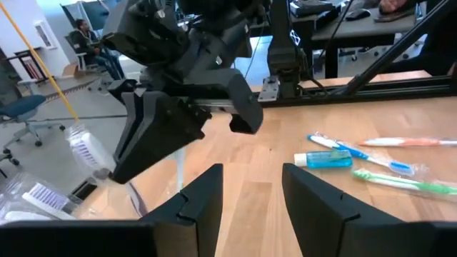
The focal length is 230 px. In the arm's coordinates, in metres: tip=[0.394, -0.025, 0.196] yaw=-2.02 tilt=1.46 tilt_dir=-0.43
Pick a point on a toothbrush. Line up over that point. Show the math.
Toothbrush: at (402, 168)
Spot straight below the gripper: below the image
Error right in the image ~ 0.218 m
Error up in the image ~ 0.192 m
Image right, in the arm's axes = (cos(yaw), sin(yaw)) = (cos(-2.02), sin(-2.02)) = (-0.434, -0.901)
Image up, in the arm's axes = (-sin(yaw), cos(yaw)) = (0.901, -0.434)
Move = error right * image right + error up * image up = 0.218 * (-0.434, -0.901) + 0.192 * (0.901, -0.434) = (0.078, -0.280) m
Target = tip + move = (0.394, -0.025) + (0.078, -0.280) = (0.472, -0.305) m
Distance to move = sqrt(0.078**2 + (-0.280)**2) = 0.291 m
Lined up before moving (within 0.02 m)? 0.291 >= 0.02, so no
